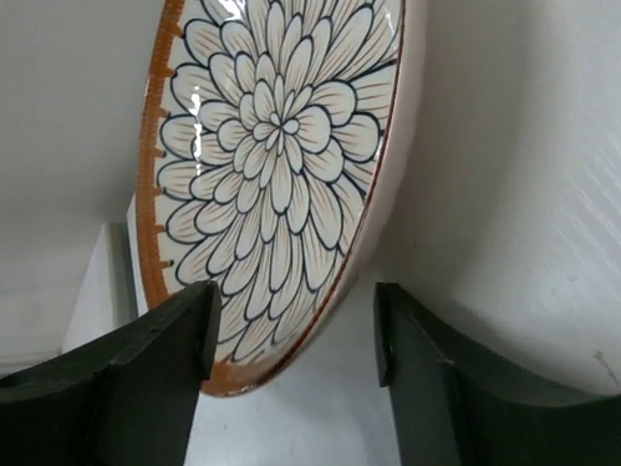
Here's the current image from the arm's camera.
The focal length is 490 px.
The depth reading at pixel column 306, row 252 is 6.9 inches.
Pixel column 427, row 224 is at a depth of 5.5 inches.
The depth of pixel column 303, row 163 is 7.2 inches.
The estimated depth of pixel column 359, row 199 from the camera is 6.1 inches.
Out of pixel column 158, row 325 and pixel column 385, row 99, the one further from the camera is pixel column 385, row 99.
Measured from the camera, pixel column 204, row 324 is 5.5 inches away.
